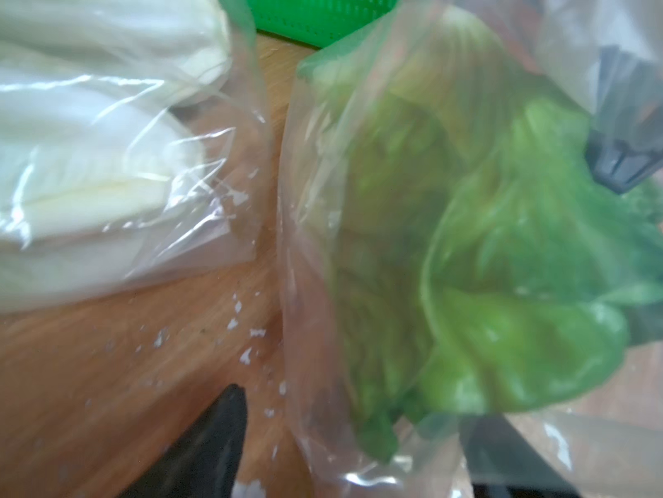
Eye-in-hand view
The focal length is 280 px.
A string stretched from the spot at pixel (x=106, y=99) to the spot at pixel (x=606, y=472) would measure 24.7 centimetres.
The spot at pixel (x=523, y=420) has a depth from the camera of 12.6 centimetres.
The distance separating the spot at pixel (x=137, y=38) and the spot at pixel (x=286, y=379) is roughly 17.1 centimetres.
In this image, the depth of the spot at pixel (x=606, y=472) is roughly 11.7 centimetres.
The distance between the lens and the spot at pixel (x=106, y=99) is 10.3 centimetres.
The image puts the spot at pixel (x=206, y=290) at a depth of 15.0 centimetres.
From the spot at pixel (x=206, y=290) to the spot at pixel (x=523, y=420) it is 16.6 centimetres.
